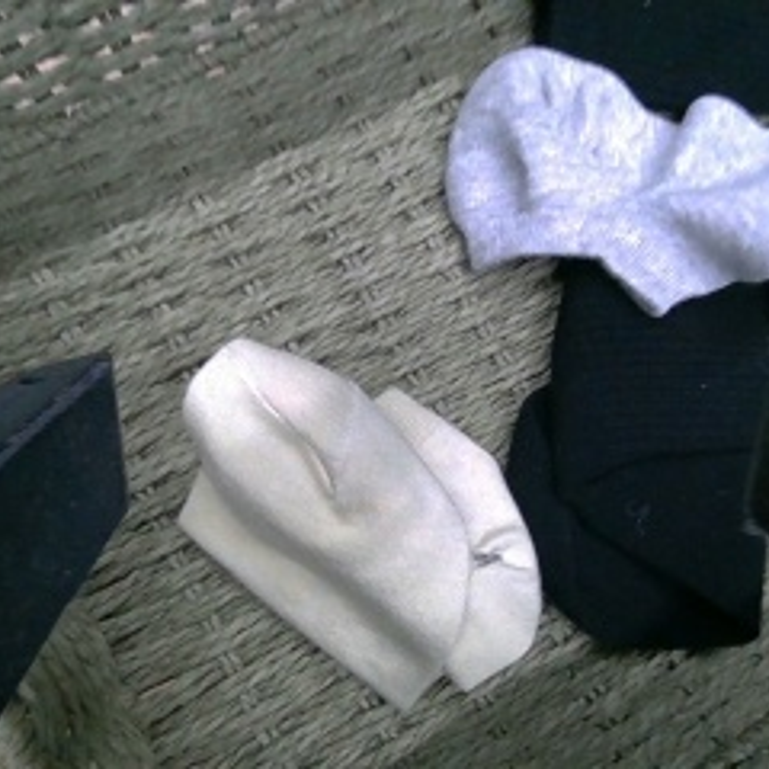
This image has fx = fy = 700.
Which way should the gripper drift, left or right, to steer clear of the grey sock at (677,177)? left
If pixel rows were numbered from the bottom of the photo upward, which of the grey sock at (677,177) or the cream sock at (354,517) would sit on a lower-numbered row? the cream sock
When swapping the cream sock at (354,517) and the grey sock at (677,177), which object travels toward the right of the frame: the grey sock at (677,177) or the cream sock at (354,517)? the cream sock
